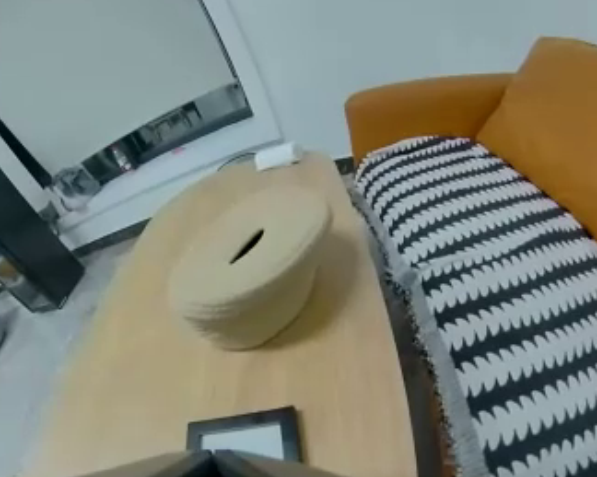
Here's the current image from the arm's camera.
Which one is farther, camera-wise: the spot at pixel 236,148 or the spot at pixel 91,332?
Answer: The spot at pixel 236,148
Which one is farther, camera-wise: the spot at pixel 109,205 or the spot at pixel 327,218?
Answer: The spot at pixel 109,205
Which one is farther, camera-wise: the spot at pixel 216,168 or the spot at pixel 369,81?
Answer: The spot at pixel 216,168
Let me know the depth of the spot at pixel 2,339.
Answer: 4.2 ft
